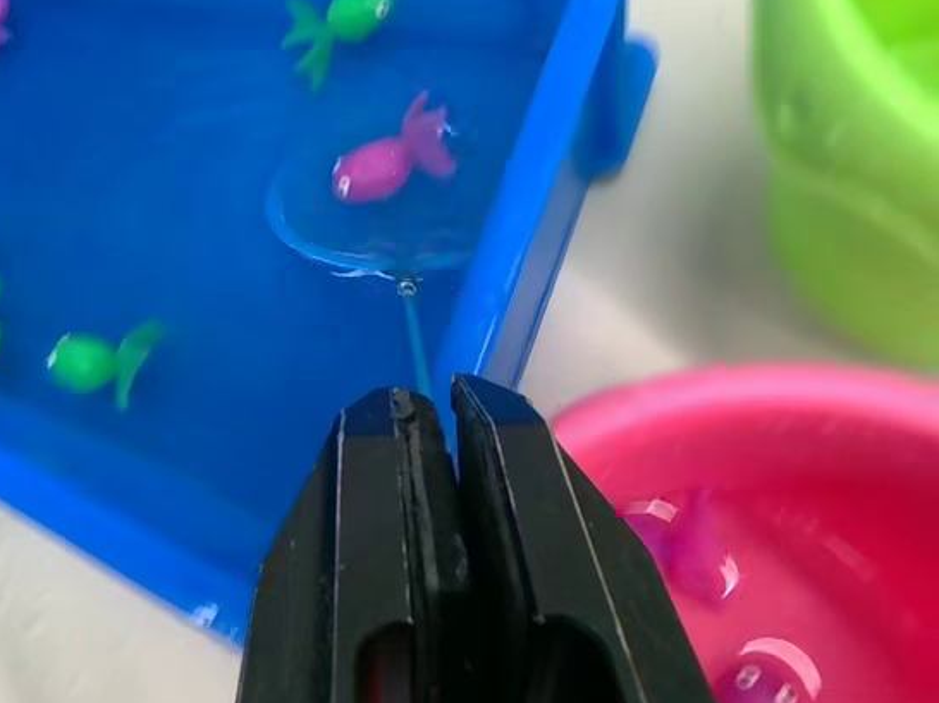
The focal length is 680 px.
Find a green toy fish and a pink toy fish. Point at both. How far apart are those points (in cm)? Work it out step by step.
Green toy fish: at (83, 361), depth ≈ 20.8 cm
Pink toy fish: at (370, 172), depth ≈ 19.5 cm
Offset across the image ≈ 10.5 cm
Depth offset = 20.8 - 19.5 = 1.3 cm
Total distance = sqrt(offset across the image^2 + depth offset^2) = sqrt(10.5^2 + 1.3^2) = 10.6 cm
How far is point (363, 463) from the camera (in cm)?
6.8
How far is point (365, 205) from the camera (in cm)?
20.0
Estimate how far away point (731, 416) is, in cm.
12.3
